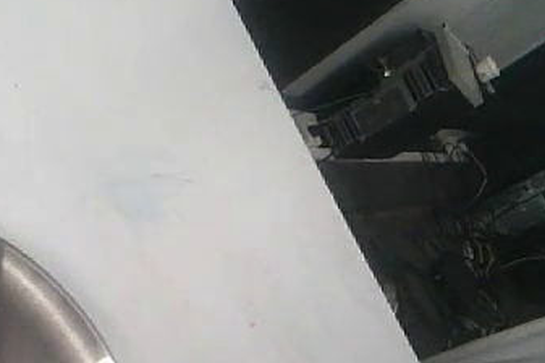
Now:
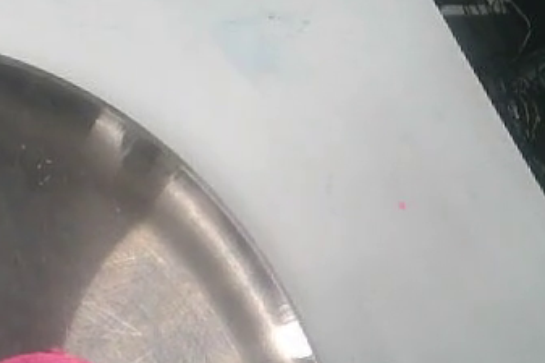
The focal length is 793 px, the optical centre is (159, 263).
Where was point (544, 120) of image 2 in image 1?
[498, 262]
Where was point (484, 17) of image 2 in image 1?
[442, 164]
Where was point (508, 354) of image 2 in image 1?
out of view
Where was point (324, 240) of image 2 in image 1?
[173, 345]
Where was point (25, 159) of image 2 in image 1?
out of view
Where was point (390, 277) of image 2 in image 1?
out of view
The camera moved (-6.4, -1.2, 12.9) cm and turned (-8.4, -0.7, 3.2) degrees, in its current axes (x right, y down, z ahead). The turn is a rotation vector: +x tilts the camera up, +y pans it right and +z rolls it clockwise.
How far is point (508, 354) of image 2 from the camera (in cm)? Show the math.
Match in image 1: out of view, so can't triangulate
Depth by eye ≈ 46.5 cm
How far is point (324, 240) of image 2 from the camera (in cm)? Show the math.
Match in image 1: (173, 345)
Lens distortion: small
Corrected for the turn = (173, 345) rotated by (8.4, 0.7, -3.2) degrees = (184, 227)
Shift in x = 184 - 324 = -140 px
Pixels from centre = 184 - 159 = 25 px
Depth = (focal length * move right - pixels from centre * move ahead) / shift = (793 * (-6.4) - 25 * 12.9) / (-140) = (-5075.2 - 322.5) / (-140) = -5397.7 / (-140) = 38.6 cm
